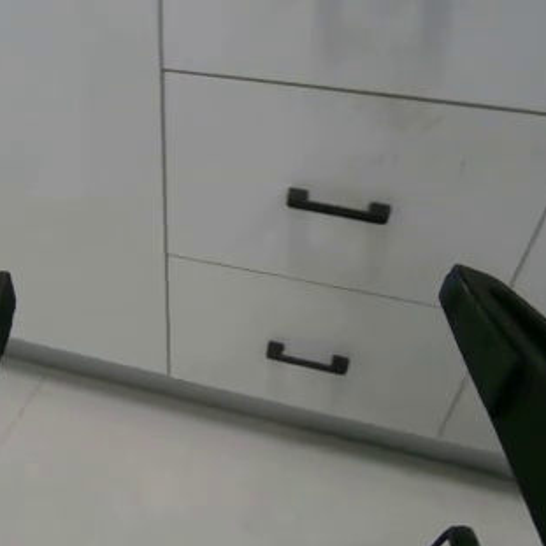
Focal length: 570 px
Operator: What is the longest measurement of the drawers? Measure in millimetres. A rough figure will do. Number only.
Robot: 362
Operator: From this vantage point, how far off is the drawers? Measure in millimetres. A rough figure will do. Number only.
Robot: 561
